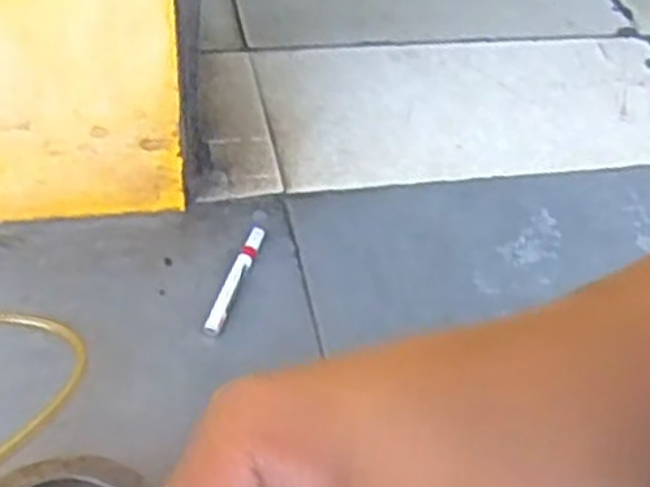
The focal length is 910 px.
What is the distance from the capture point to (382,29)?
1.289 meters

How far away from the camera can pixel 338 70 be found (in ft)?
4.030

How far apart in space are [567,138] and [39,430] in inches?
27.51

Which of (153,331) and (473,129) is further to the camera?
(473,129)

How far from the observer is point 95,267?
925 millimetres

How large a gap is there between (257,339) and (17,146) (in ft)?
0.992

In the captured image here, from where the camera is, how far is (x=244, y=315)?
891 millimetres

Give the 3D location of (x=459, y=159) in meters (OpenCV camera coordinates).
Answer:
(0.161, -0.101, 1.080)

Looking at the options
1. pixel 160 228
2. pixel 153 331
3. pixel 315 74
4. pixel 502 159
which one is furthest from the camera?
pixel 315 74

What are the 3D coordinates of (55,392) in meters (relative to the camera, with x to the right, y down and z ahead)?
(-0.231, 0.128, 0.790)

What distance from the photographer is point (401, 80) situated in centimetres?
120.2

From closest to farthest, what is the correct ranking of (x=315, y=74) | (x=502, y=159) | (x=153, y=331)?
(x=153, y=331) → (x=502, y=159) → (x=315, y=74)

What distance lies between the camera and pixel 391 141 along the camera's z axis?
3.583ft

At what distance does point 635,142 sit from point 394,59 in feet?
1.131

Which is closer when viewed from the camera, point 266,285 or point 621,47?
point 266,285

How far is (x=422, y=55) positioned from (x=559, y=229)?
1.232 ft

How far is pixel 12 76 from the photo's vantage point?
85.2 centimetres

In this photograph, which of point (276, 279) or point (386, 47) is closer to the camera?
point (276, 279)

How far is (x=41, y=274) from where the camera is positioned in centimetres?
91.4

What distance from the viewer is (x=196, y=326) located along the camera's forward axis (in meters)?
0.877

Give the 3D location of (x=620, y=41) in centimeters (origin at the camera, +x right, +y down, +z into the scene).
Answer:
(42.6, -29.2, 128.7)

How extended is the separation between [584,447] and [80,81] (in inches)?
31.09

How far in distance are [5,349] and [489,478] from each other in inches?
29.60
